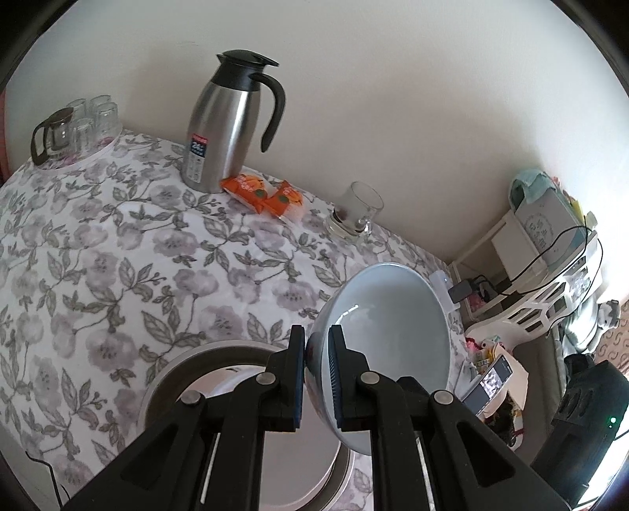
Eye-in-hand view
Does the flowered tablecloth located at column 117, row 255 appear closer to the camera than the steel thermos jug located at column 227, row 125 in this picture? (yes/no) yes
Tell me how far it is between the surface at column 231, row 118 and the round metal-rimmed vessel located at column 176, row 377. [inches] 15.1
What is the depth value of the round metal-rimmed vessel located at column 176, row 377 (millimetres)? 198
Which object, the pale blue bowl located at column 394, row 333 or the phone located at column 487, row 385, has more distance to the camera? phone
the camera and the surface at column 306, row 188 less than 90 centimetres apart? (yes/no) yes
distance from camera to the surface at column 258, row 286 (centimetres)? 36.8
